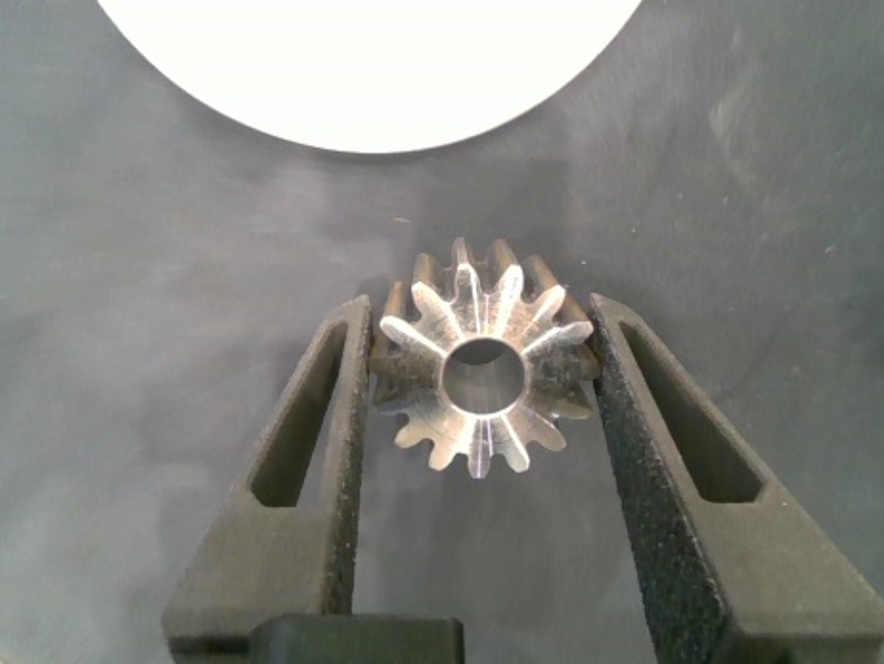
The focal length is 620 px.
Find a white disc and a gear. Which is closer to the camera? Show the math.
White disc: pixel (349, 75), depth ≈ 14.1 cm
Gear: pixel (452, 385), depth ≈ 11.5 cm
Compare the depths: 11.5 < 14.1
Closer to the camera: gear
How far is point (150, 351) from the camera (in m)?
0.171
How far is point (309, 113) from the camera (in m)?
0.144
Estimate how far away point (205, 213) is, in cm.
15.9
